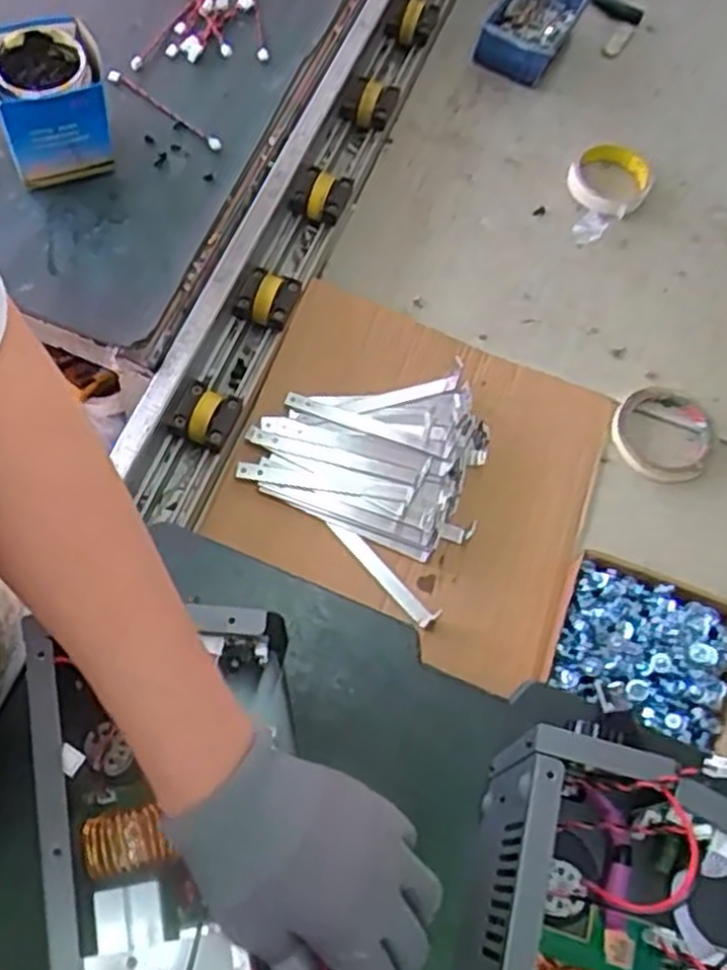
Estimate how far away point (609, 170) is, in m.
0.903
